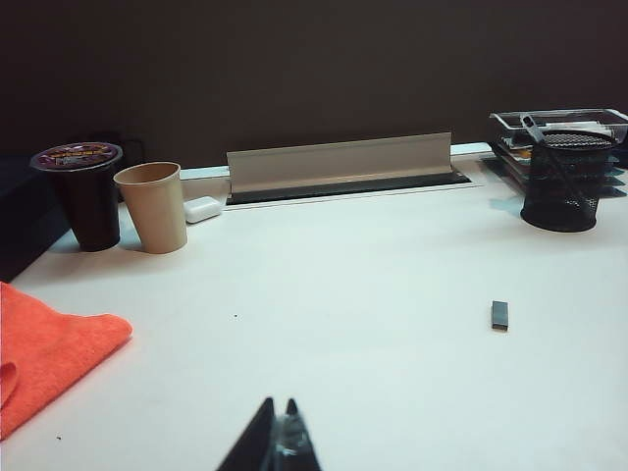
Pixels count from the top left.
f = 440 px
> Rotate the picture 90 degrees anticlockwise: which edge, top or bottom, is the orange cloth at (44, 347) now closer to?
bottom
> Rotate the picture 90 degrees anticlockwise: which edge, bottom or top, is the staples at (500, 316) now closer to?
top
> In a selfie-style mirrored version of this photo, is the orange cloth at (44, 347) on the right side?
yes
